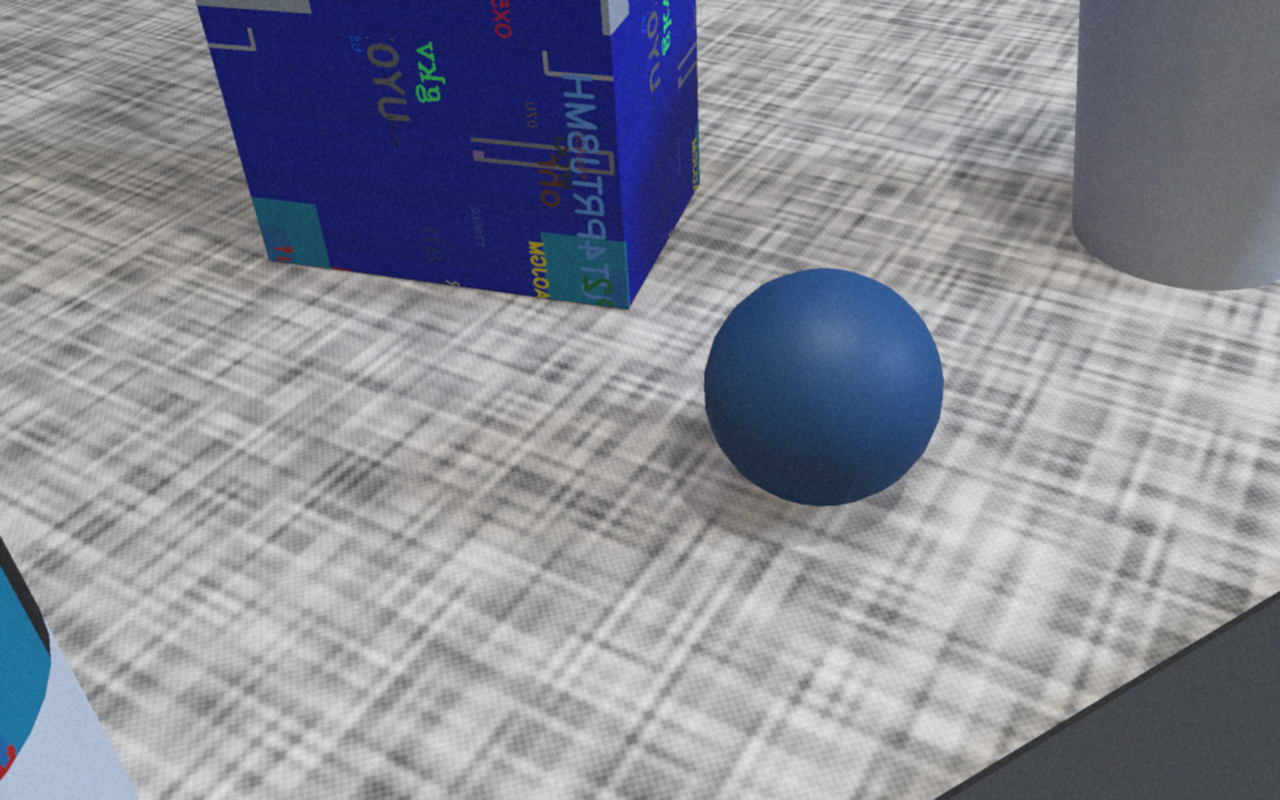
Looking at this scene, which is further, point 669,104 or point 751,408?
point 669,104

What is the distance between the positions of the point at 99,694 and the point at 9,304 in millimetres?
137

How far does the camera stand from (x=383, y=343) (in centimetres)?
27.1

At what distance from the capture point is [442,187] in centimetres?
27.1

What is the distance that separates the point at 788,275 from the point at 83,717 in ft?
0.426

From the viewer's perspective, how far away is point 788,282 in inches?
8.15

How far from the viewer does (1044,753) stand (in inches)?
6.49

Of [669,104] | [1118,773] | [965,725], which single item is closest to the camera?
[1118,773]

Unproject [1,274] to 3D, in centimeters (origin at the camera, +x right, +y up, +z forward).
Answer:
(-16.3, 3.2, 30.4)

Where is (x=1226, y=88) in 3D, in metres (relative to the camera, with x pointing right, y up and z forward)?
(0.116, 0.062, 0.237)

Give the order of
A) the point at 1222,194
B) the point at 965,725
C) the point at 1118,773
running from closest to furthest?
1. the point at 1118,773
2. the point at 965,725
3. the point at 1222,194

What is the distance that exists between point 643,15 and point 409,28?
4.9 cm

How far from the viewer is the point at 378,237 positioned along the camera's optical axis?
286mm

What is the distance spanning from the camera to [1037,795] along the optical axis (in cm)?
16.0

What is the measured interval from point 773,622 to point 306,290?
0.151 meters

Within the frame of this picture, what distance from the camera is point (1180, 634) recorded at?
0.195 metres

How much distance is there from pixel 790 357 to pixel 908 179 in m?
0.141

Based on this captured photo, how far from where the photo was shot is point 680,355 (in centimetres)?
26.2

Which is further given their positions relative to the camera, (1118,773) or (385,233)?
(385,233)

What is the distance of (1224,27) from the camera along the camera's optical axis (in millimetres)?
229

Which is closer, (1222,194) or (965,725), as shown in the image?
(965,725)

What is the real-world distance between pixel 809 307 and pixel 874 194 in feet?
0.410

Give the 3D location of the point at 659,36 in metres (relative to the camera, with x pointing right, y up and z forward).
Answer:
(0.004, 0.081, 0.266)
